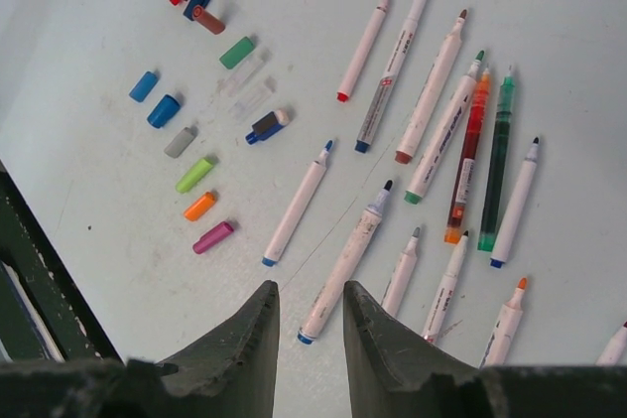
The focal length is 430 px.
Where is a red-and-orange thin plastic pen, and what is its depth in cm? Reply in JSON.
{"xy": [482, 89], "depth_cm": 28.4}
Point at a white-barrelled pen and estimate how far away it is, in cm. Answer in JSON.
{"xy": [295, 210], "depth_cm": 33.8}
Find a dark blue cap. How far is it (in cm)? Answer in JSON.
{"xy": [167, 108], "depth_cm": 39.5}
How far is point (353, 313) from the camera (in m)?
0.11
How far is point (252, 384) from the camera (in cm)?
7.9
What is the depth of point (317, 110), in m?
0.34
